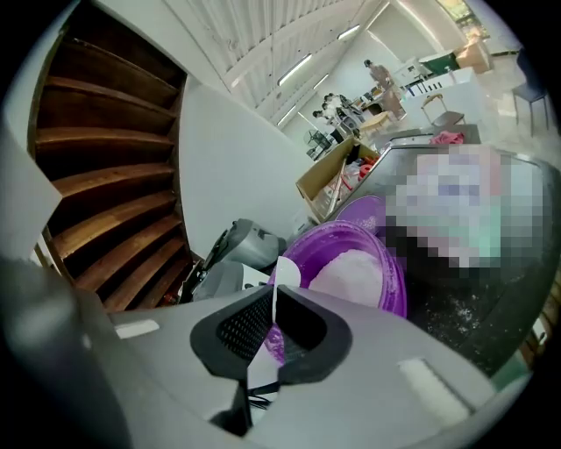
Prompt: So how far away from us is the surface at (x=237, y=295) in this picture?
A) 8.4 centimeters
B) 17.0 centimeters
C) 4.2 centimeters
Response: A

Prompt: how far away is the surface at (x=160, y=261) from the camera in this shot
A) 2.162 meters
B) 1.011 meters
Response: B

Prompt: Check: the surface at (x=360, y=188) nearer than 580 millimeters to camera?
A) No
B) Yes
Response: B

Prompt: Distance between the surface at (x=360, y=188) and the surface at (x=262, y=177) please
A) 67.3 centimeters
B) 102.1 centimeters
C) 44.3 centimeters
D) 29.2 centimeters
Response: B

